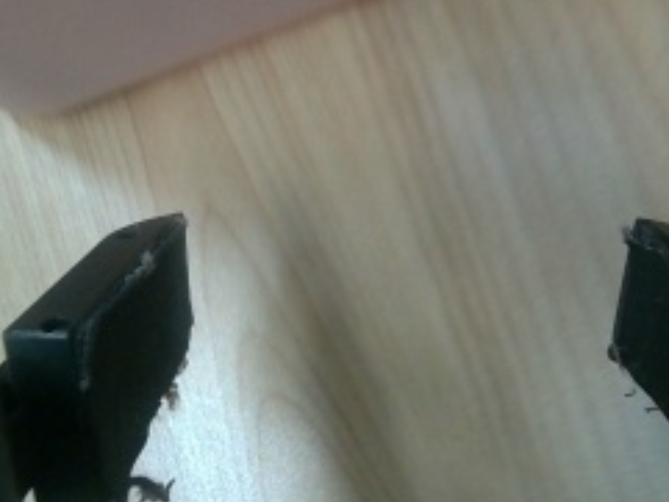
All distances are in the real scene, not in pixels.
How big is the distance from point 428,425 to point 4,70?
11.9 cm

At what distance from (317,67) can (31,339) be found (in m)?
0.104

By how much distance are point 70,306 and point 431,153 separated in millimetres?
97

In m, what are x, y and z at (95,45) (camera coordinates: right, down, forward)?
(-0.050, -0.043, 0.126)

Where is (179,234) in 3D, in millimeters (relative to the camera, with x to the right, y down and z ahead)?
(-25, -3, 96)

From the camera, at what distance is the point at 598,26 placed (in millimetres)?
148

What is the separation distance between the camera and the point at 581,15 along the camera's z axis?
0.149 m

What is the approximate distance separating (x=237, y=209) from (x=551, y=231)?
2.96 inches

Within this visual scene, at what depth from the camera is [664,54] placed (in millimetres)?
147

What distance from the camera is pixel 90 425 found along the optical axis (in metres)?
0.069

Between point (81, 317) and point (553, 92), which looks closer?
point (81, 317)

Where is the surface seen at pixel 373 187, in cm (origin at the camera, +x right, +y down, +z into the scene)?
(0.9, -1.5, 14.5)

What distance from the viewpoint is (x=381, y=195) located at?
0.145m

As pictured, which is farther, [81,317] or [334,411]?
[334,411]

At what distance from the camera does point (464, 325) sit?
14.1cm

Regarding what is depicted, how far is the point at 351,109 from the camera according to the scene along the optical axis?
148mm

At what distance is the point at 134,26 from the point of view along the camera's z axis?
0.125 meters

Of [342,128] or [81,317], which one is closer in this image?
[81,317]

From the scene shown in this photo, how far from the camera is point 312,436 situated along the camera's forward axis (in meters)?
0.139

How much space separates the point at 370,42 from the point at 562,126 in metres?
0.052

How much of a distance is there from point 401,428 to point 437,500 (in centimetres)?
1.8
